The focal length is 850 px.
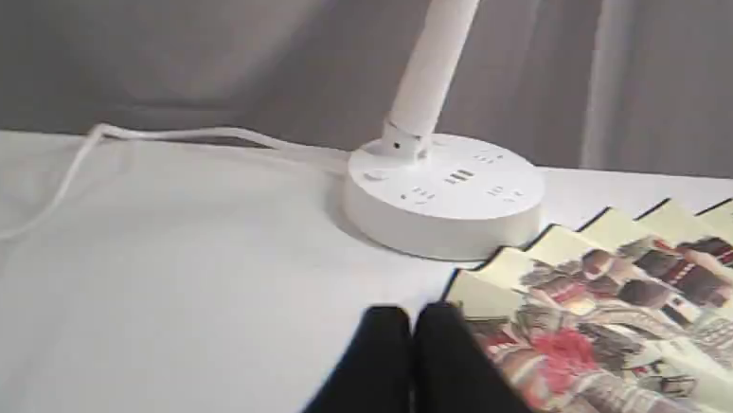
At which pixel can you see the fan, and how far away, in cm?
(706,343), 50.1 cm

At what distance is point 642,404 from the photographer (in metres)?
0.450

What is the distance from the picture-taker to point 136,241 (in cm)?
57.1

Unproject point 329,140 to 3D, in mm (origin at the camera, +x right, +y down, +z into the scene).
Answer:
(-69, -121, 1566)

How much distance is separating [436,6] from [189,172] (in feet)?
0.762

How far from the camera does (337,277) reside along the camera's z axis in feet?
1.801

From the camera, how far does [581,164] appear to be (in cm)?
151.5

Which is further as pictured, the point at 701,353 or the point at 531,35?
the point at 531,35

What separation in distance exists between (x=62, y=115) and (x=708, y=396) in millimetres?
1354

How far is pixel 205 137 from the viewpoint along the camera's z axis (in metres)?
0.730

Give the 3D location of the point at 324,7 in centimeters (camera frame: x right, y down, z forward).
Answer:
(-7.3, -34.3, 145.5)

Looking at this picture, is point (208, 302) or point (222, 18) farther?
point (222, 18)

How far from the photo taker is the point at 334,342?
1.604 ft

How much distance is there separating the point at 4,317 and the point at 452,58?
1.075 ft

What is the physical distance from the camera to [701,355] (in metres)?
0.489

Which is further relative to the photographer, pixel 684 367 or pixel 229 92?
pixel 229 92

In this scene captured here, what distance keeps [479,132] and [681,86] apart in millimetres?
357

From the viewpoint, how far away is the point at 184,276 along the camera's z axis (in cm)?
53.7
